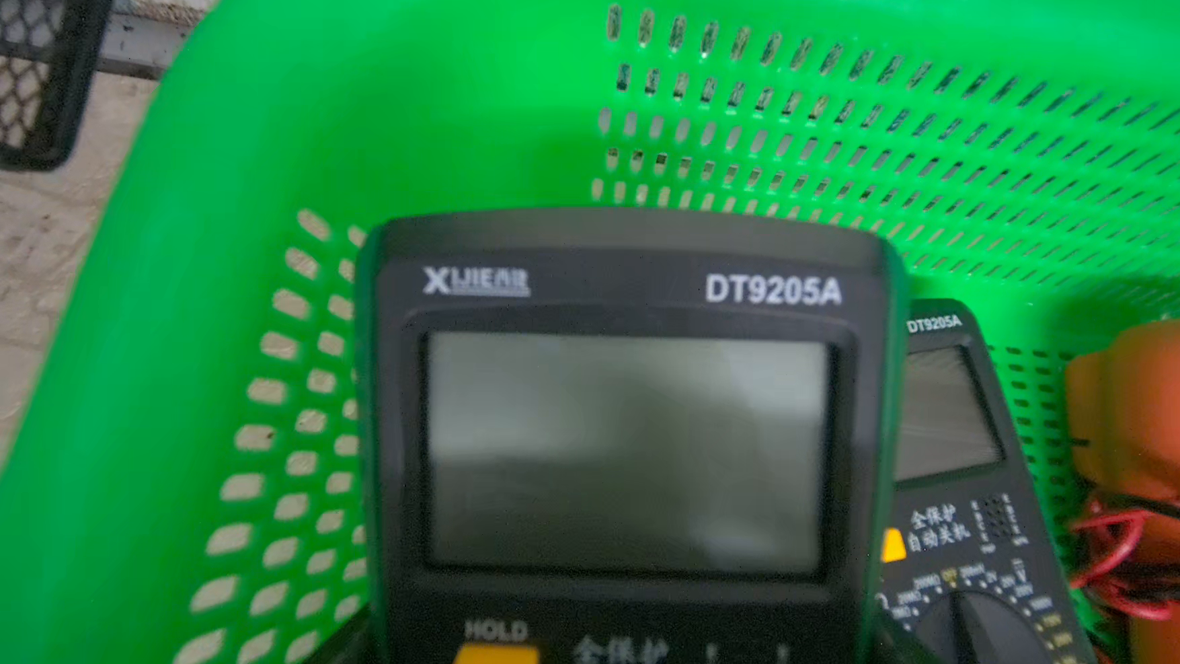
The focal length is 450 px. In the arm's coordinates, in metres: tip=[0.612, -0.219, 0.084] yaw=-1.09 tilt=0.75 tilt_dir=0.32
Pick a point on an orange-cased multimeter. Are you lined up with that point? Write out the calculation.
Orange-cased multimeter: pixel (1150, 440)
Going straight down, the gripper lands at: (624, 601)
Gap right in the image ~ 0.167 m
Gap up in the image ~ 0.033 m
Image right, in the arm's axes = (cos(yaw), sin(yaw)) = (cos(-1.09), sin(-1.09)) = (0.462, -0.887)
Image up, in the arm's axes = (-sin(yaw), cos(yaw)) = (0.887, 0.462)
Move = gap right * image right + gap up * image up = 0.167 * (0.462, -0.887) + 0.033 * (0.887, 0.462) = (0.106, -0.133) m
Goal = tip + move = (0.612, -0.219) + (0.106, -0.133) = (0.718, -0.352) m
Length of the move = sqrt(0.106**2 + (-0.133)**2) = 0.170 m
Lined up (within 0.02 m)? 0.170 >= 0.02, so no
